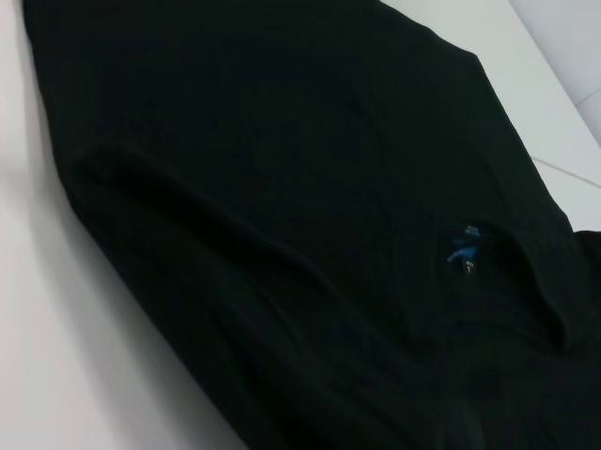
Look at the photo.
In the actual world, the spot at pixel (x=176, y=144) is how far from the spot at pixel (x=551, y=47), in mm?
Roughly 851 millimeters.
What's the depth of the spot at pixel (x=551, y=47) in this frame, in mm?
927 millimeters or so.
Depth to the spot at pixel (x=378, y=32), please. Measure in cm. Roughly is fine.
Roughly 50 centimeters.
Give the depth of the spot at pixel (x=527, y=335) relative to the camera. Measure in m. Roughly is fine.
About 0.38 meters from the camera.
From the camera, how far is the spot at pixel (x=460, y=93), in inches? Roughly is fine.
Close to 22 inches.
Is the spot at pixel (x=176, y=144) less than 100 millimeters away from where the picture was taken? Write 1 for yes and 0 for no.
0
